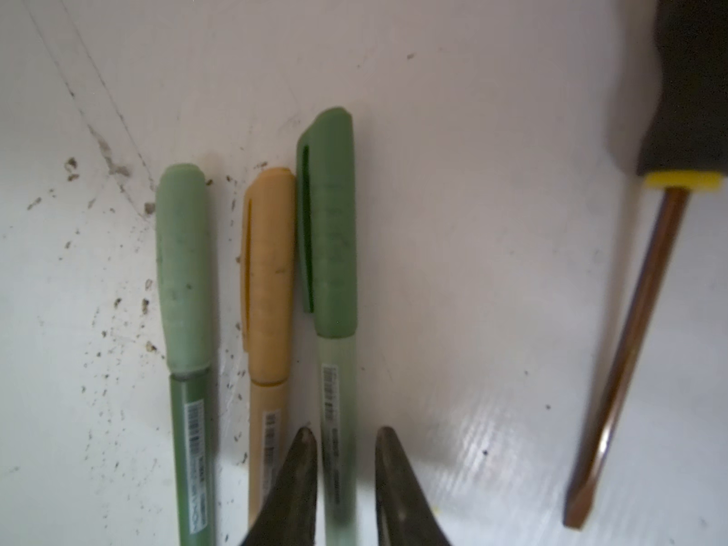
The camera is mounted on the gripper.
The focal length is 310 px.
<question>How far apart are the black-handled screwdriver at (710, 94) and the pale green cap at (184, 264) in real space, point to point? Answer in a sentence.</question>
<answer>distance from the black-handled screwdriver at (710, 94) to the pale green cap at (184, 264) is roughly 13.3 centimetres</answer>
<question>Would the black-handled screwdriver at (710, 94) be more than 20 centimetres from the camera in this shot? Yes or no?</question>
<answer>no</answer>
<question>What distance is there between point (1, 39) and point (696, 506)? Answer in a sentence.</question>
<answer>The straight-line distance between point (1, 39) and point (696, 506) is 25.6 centimetres.</answer>
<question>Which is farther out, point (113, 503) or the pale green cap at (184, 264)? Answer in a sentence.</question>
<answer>Of the pair point (113, 503) and the pale green cap at (184, 264), the one farther out is point (113, 503).</answer>
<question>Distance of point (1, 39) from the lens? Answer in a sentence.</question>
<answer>Point (1, 39) lies at roughly 9.3 centimetres from the camera.</answer>
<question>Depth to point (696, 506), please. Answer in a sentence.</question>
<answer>The distance between the lens and point (696, 506) is 9.5 centimetres.</answer>
